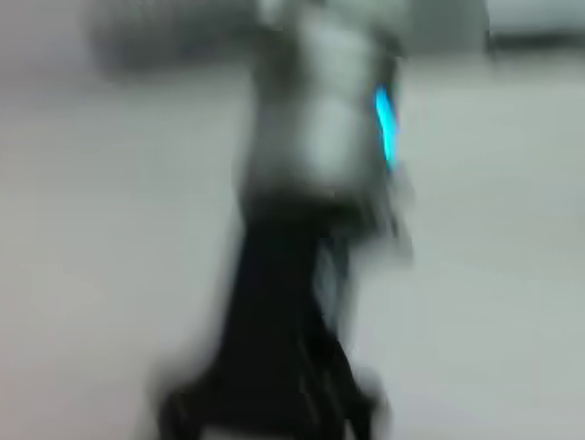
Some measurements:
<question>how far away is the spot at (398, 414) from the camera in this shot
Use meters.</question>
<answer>Roughly 0.530 m.</answer>
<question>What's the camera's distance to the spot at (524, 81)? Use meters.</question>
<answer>0.784 m, roughly.</answer>
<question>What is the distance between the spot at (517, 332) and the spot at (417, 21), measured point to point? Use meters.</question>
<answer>Roughly 0.359 m.</answer>
